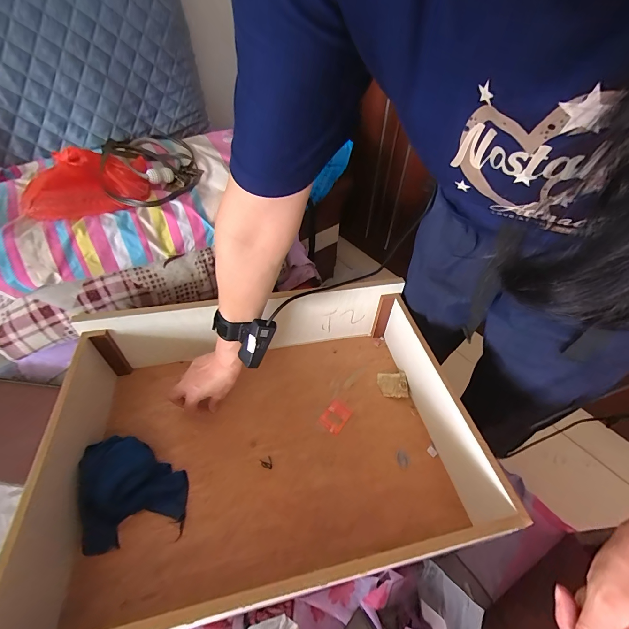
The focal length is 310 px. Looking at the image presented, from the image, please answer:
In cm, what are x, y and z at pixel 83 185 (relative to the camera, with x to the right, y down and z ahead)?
(-41.8, -23.3, 56.6)

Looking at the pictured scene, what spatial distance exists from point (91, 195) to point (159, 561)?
0.594 meters

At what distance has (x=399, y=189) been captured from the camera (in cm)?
126.1

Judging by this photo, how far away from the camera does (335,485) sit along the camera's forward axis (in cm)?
49.1

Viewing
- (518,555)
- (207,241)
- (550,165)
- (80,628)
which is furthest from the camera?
(207,241)

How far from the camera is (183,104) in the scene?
81.2 centimetres

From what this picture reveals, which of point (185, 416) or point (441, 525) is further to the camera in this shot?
point (185, 416)

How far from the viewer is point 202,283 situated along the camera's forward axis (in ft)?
2.185

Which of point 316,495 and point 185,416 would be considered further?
point 185,416

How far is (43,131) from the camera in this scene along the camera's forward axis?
0.720 m

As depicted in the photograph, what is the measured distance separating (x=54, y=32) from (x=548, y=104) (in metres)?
0.946

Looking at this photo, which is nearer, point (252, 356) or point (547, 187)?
point (547, 187)

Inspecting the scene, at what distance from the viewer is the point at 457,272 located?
0.491 meters

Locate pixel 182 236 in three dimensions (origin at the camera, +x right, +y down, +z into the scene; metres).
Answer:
(-0.255, -0.151, 0.606)

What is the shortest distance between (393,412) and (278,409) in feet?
0.694

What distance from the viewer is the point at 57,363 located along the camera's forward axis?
1.981 feet

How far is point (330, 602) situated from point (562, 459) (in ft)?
3.176

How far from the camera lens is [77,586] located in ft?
1.293

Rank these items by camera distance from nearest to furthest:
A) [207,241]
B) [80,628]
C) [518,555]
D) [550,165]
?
[550,165], [80,628], [518,555], [207,241]

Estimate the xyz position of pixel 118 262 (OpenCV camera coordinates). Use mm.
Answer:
(-354, -94, 564)

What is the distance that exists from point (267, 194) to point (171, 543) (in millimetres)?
470

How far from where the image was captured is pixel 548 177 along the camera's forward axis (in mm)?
196

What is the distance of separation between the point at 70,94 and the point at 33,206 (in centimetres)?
34.8
